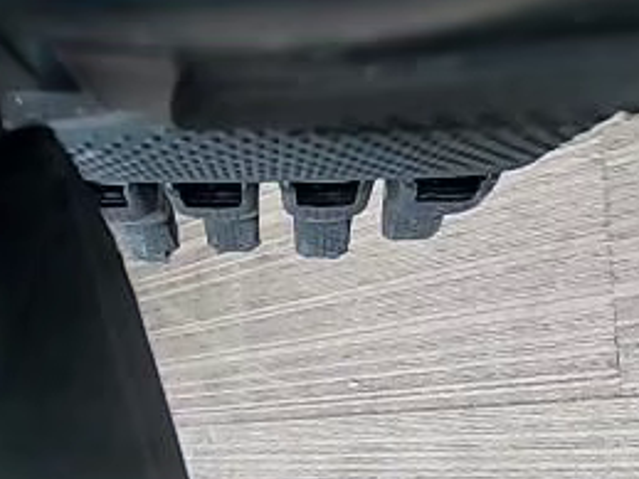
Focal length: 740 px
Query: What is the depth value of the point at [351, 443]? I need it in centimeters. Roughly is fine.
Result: 80 cm.
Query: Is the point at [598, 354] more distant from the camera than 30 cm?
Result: Yes.
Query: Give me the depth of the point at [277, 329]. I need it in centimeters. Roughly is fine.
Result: 88 cm.
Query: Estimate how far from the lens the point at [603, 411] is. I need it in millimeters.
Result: 643 mm.
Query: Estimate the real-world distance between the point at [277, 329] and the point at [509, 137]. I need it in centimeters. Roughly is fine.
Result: 82 cm.
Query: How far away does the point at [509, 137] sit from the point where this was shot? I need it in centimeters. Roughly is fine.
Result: 8 cm.
